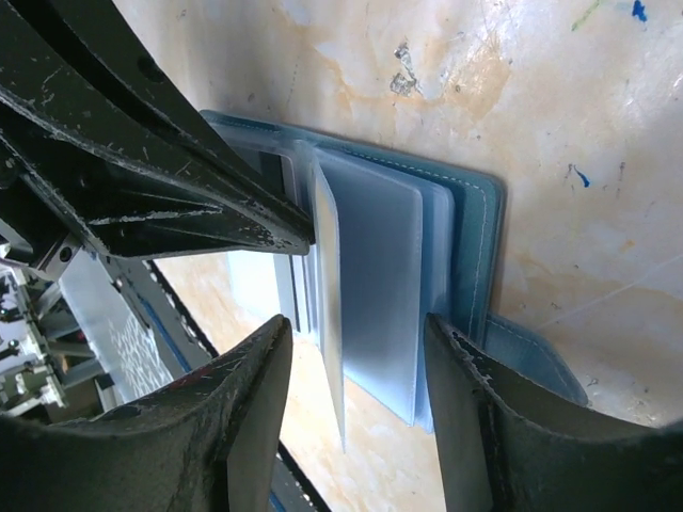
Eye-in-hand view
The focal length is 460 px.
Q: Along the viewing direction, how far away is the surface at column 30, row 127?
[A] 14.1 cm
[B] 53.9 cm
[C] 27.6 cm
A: A
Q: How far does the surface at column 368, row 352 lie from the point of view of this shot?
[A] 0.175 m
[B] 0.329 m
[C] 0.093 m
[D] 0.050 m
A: A
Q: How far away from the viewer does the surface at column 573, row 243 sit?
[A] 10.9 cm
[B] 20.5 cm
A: A
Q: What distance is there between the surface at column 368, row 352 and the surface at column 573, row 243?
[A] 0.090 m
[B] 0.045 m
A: A
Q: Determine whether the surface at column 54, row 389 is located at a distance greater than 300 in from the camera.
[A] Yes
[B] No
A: B
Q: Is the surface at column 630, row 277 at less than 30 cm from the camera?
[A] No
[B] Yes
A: B
